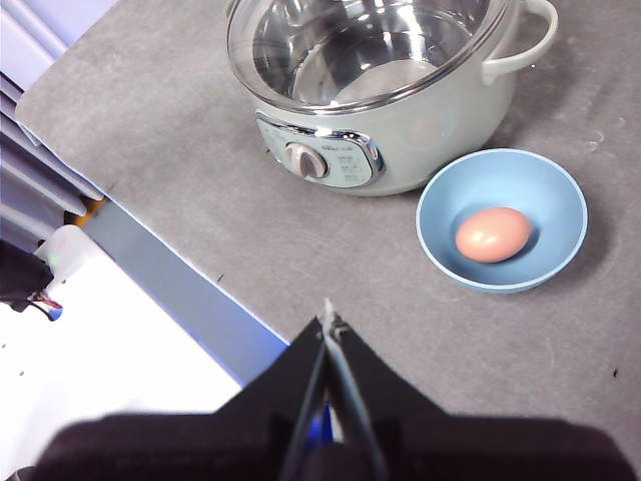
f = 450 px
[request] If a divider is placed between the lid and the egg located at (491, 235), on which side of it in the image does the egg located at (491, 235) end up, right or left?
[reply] right
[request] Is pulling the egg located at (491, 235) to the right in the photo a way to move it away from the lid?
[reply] yes
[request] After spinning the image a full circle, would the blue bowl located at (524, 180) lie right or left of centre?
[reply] right
